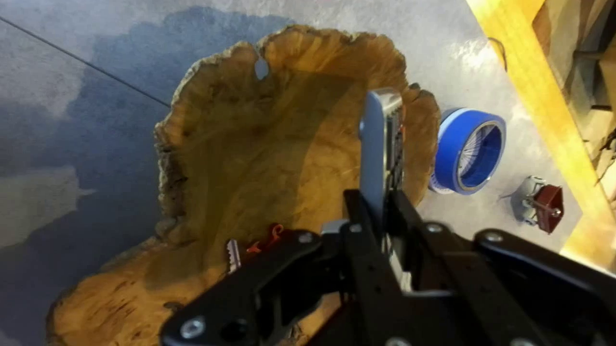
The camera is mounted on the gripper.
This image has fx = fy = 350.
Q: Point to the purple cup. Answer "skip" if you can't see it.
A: skip
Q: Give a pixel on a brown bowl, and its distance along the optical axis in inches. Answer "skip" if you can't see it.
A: (240, 160), 9.4 inches
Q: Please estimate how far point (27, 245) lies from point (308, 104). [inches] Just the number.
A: 7.4
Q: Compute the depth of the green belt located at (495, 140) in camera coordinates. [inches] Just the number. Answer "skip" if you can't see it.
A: skip
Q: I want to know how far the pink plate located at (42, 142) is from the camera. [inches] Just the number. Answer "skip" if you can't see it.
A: skip
